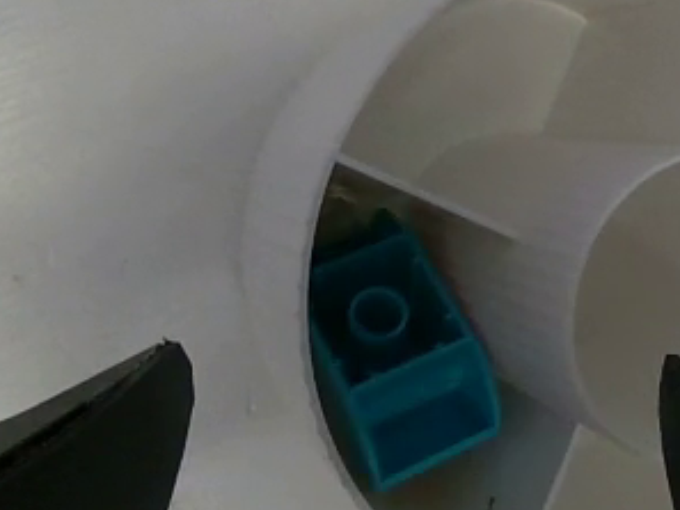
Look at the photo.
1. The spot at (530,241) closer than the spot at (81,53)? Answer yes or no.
yes
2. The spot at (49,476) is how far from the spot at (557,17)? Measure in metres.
~0.192 meters
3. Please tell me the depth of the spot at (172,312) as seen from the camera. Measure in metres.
~0.257 meters
